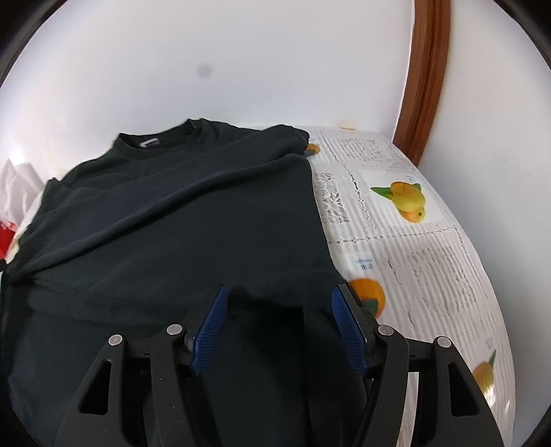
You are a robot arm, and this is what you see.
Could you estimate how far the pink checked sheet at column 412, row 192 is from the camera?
no pink checked sheet in this image
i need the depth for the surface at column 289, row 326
12.8cm
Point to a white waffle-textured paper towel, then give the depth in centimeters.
not visible
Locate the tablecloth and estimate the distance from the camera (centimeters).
column 413, row 258, 17.3cm
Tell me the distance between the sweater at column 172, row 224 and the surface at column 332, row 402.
19.0cm
